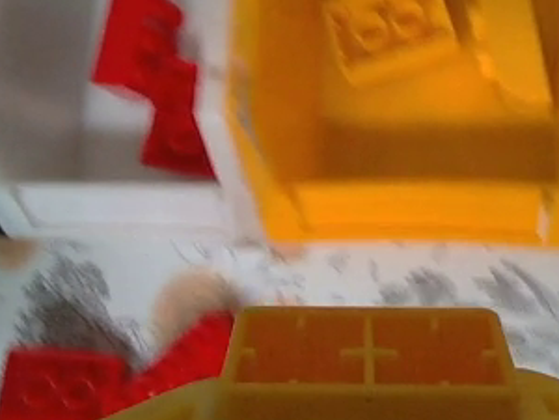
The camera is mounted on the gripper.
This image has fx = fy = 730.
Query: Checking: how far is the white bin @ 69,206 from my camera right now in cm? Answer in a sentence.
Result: The white bin @ 69,206 has a depth from the camera of 31 cm.
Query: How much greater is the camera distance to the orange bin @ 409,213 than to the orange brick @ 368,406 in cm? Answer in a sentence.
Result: Relative to the orange brick @ 368,406, the orange bin @ 409,213 is further back by 19 cm.
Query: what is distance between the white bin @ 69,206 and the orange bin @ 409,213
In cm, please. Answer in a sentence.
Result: From the white bin @ 69,206 to the orange bin @ 409,213 it is 14 cm.
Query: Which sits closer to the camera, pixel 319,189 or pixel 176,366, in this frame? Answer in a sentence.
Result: When pixel 319,189 and pixel 176,366 are compared by distance to the camera, the closer is pixel 319,189.
